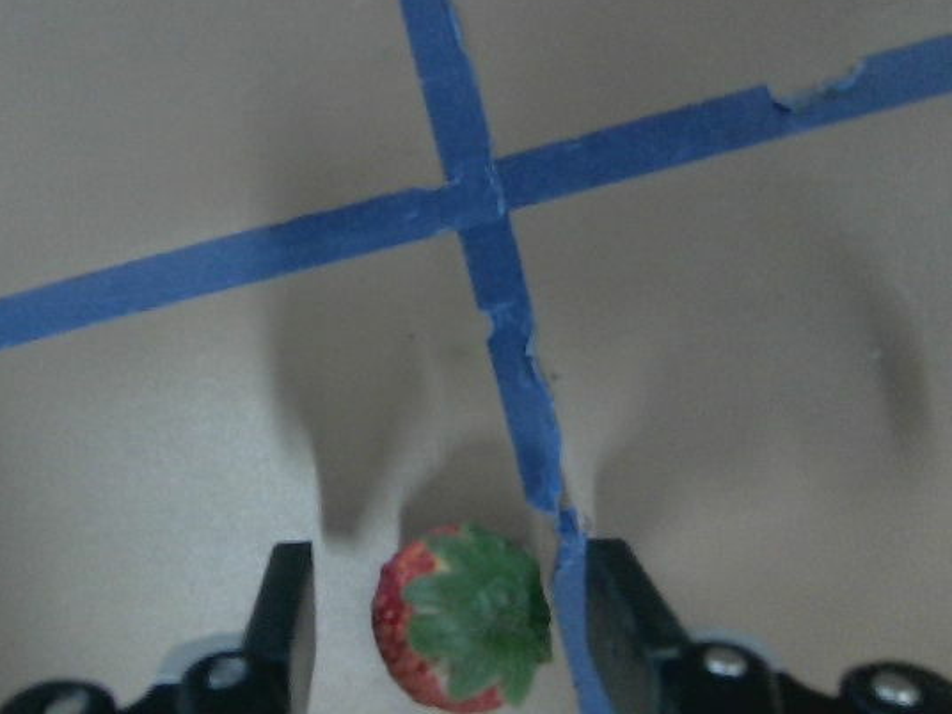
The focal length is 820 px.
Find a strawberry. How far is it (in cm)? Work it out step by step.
Pixel: (460, 611)
Opposite edges: (373, 630), (548, 608)
Span in the image = √((548 - 373)² + (630 - 608)²) = 176 px
Real span ≈ 3.2 cm
Distance = focal length · real span / span in the image = 820 · 3.2 / 176 = 14.9 cm
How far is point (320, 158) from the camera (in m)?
0.152
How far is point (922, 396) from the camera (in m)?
0.150
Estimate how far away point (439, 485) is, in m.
0.160
